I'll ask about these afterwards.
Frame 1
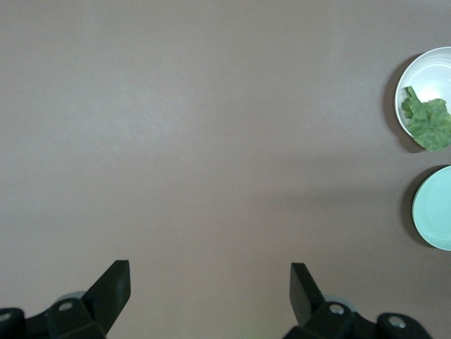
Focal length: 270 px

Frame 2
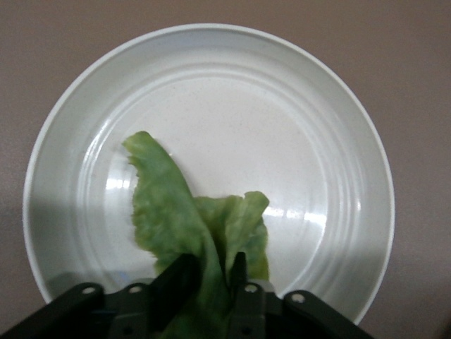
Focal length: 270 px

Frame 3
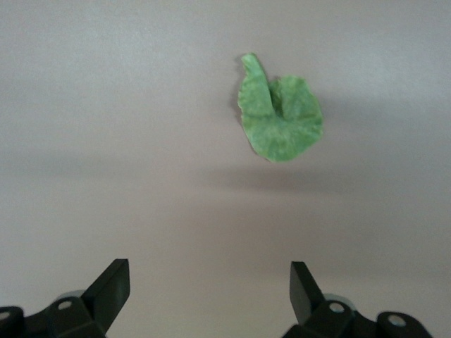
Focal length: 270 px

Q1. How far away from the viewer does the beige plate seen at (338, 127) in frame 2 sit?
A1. 17.7 cm

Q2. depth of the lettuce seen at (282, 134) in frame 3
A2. 36.8 cm

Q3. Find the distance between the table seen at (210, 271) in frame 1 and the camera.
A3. 64.6 cm

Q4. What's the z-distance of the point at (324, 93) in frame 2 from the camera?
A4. 17.7 cm

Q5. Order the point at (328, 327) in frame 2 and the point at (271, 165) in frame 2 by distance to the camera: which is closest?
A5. the point at (328, 327) in frame 2

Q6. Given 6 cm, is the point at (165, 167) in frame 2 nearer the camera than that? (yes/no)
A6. no

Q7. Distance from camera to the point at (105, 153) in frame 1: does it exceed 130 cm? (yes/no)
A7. no

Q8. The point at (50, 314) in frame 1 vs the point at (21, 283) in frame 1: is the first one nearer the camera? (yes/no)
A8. yes

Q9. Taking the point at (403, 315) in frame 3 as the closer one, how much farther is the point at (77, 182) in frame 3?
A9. 29.1 cm

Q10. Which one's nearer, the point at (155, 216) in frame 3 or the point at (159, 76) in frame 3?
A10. the point at (159, 76) in frame 3

